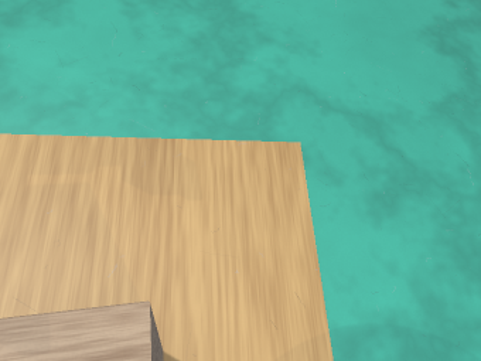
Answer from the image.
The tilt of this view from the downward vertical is 33°.
